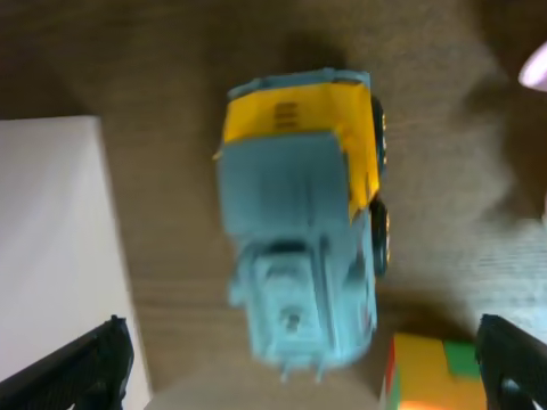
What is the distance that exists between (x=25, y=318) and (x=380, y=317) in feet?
0.53

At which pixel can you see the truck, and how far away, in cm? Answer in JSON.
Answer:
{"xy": [303, 216], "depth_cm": 11.0}

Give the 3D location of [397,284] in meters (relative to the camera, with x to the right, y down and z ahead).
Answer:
(0.062, 0.040, 0.183)

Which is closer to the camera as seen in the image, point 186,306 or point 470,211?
point 470,211

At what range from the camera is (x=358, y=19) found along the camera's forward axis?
15.5 centimetres

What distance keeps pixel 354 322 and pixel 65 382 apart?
0.08 meters

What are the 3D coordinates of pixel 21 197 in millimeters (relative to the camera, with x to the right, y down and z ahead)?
(-101, -3, 154)

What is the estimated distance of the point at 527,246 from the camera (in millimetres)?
161

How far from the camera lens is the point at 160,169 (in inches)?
7.95

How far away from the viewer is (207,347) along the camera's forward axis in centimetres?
22.8

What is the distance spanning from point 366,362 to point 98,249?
0.508ft

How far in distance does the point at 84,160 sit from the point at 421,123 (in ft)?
0.53

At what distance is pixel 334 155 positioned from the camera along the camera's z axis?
0.349 ft

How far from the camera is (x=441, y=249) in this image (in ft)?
0.56

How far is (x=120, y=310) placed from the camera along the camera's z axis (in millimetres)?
213

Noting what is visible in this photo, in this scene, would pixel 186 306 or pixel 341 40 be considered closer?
pixel 341 40

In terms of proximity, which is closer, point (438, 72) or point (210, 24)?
point (438, 72)

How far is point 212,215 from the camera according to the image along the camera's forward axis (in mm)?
201

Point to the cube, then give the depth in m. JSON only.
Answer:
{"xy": [447, 374], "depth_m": 0.162}
